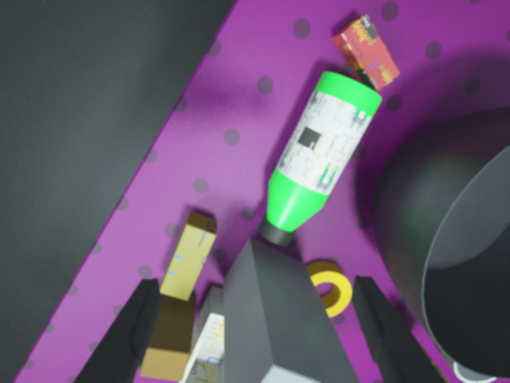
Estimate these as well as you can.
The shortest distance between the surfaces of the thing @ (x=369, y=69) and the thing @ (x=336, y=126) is 0.5 cm.
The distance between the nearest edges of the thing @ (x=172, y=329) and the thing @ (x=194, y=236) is 1.5 cm.
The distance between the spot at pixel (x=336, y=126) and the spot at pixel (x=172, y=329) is 20.8 cm.
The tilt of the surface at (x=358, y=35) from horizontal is 0 degrees.
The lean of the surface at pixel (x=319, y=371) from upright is 0 degrees.
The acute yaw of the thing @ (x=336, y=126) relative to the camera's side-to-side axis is 65 degrees.
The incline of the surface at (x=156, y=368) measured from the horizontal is 0 degrees.
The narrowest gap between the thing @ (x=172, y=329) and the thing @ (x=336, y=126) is 9.8 cm.
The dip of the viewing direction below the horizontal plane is 71 degrees.
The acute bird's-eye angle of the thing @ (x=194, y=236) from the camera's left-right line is 66 degrees.
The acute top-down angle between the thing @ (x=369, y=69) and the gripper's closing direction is 52 degrees.
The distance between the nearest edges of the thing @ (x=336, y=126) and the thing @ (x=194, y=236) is 3.5 cm.
